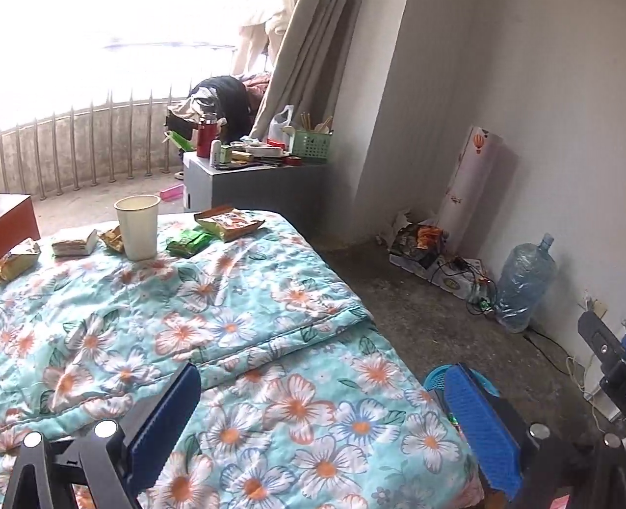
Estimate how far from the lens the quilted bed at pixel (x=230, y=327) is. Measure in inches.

About 13.3 inches.

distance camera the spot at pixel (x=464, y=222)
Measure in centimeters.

I'd estimate 142.6 centimeters.

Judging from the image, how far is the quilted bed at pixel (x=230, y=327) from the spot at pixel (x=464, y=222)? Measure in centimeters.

Best guess: 142.4 centimeters.

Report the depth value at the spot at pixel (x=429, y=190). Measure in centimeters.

About 171.5 centimeters from the camera.

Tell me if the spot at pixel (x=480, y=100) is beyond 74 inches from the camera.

No.

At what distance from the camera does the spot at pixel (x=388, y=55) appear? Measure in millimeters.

Roughly 1083 millimeters.

